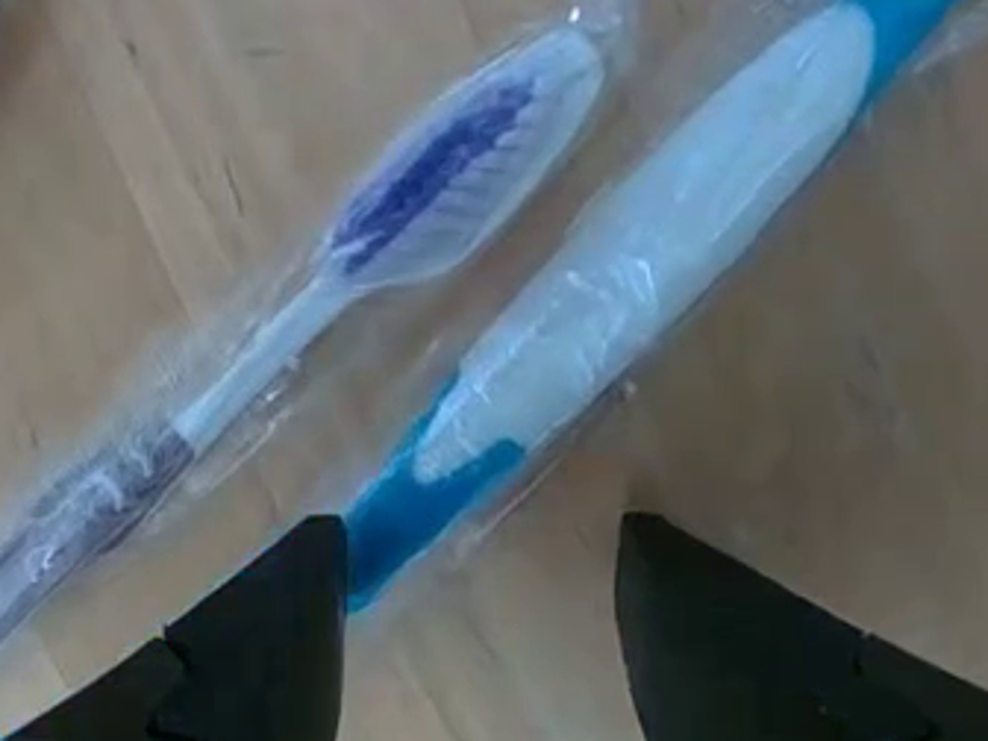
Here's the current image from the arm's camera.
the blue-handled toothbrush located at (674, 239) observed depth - 8.8 centimetres
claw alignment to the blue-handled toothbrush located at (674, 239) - right by 1.7 centimetres, up by 3.7 centimetres
